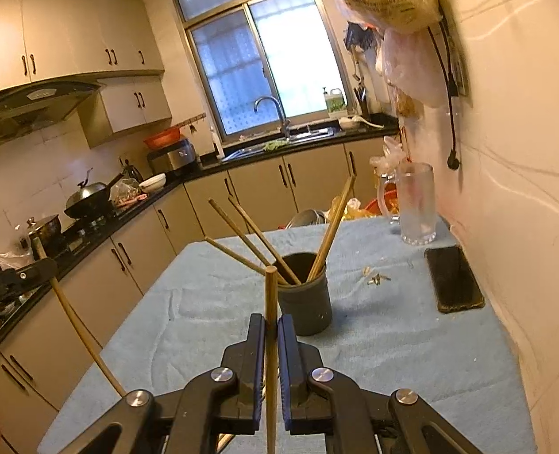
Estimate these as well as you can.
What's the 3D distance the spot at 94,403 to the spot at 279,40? 235.6 cm
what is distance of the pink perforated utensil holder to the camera not in frame
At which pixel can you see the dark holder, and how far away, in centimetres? 304,296, 34.2 cm
